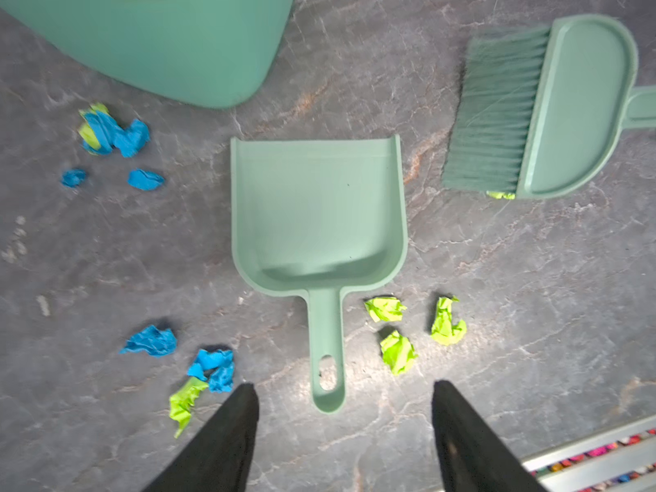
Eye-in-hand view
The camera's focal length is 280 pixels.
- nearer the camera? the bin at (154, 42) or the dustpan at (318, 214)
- The bin
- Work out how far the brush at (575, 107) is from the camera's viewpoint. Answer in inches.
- Approx. 7.5 in
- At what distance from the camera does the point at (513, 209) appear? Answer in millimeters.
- Approx. 253 mm
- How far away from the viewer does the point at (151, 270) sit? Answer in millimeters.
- Approx. 244 mm
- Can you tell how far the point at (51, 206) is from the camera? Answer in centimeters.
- Approx. 24.3 cm
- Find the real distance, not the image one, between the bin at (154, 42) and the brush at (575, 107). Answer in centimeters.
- Approx. 27.5 cm
